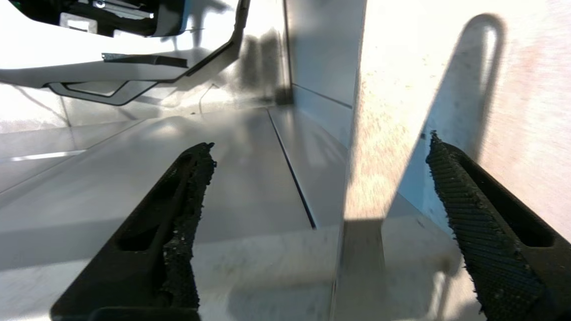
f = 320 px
Question: does the camera sit more than 100 centimeters from the spot at pixel 114,0
True or false?
Answer: false

Question: Is the spot at pixel 70,27 nearer the camera than the spot at pixel 532,46, or is it the reverse? Tell me briefly.
Answer: The spot at pixel 532,46, I think.

Question: The spot at pixel 144,55 is it farther from camera than the spot at pixel 363,258? True or false?
Answer: true

Question: Camera-to-spot at pixel 227,16 range in cm? Tell me briefly.
Answer: Approximately 61.8 centimeters.

